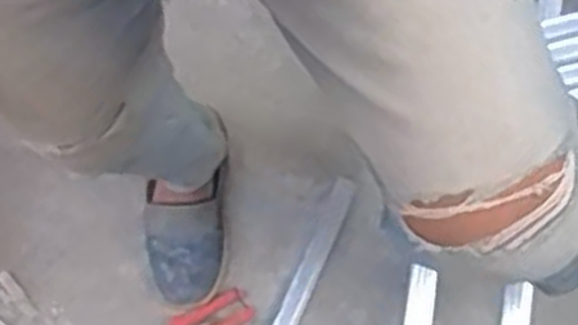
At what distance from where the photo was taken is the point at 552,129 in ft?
1.605

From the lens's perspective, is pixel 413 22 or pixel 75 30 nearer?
pixel 413 22

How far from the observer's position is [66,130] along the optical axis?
79.5 centimetres

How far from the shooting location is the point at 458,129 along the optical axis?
0.487 metres

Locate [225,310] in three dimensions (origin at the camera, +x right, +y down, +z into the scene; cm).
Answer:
(-7.7, 18.1, 123.6)

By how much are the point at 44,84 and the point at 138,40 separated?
8.2 cm

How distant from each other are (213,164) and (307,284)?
0.621 ft

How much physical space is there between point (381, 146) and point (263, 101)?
822 mm

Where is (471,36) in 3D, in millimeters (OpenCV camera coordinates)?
(88, -61, 480)

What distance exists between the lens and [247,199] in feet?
4.213

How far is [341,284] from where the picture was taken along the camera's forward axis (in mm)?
1248

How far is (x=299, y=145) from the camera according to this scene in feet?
4.272

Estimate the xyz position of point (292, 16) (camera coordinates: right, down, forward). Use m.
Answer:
(0.002, -0.076, 0.524)

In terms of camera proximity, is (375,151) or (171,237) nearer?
(375,151)

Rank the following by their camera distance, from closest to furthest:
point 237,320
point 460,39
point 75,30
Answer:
1. point 460,39
2. point 75,30
3. point 237,320

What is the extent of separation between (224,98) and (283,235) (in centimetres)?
20.6

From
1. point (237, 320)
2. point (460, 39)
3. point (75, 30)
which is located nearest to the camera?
point (460, 39)

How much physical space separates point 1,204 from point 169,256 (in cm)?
25.3

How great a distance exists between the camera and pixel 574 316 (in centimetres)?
128.3

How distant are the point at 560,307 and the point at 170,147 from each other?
577 millimetres

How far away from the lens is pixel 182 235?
1.258 metres

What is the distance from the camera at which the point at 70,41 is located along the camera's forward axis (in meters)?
0.739

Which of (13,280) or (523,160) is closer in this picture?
(523,160)
